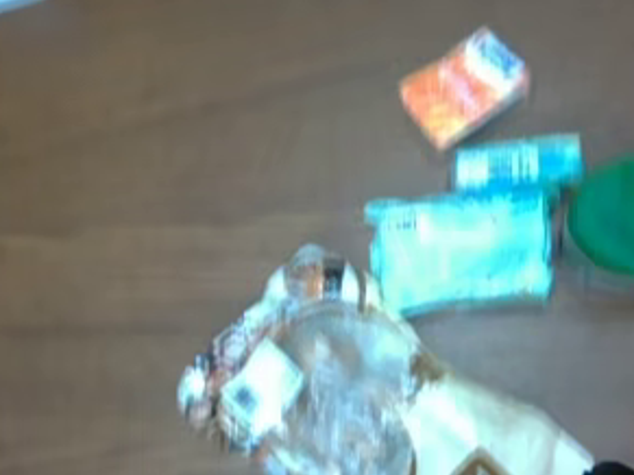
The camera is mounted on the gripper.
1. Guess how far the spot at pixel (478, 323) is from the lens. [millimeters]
474 mm
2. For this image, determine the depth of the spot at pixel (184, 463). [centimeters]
48.7 cm
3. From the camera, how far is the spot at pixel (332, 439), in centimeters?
44.2 cm
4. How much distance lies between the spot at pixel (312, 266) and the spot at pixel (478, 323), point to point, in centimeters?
11.4 cm
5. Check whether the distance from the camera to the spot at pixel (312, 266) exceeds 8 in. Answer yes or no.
Yes
